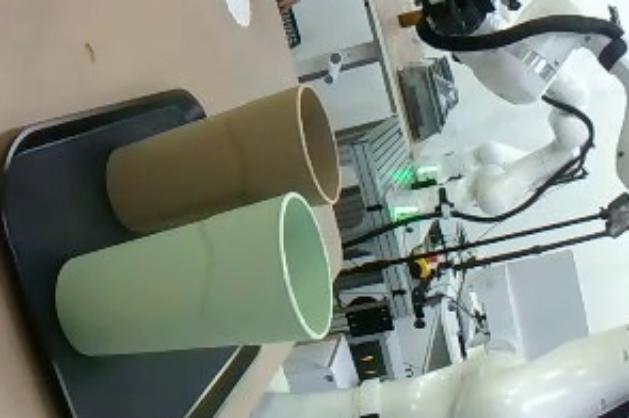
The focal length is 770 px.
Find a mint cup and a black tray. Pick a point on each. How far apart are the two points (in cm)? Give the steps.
Mint cup: pixel (229, 278), depth ≈ 40.7 cm
Black tray: pixel (139, 410), depth ≈ 52.8 cm
Difference in the image plane ≈ 13.4 cm
Depth difference = 52.8 − 40.7 = 12.1 cm
Total distance = √(difference in the image plane² + depth difference²) = √(13.4² + 12.1²) = 18.1 cm
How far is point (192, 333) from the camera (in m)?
0.43
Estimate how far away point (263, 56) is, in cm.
106.6
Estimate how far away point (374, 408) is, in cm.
96.2
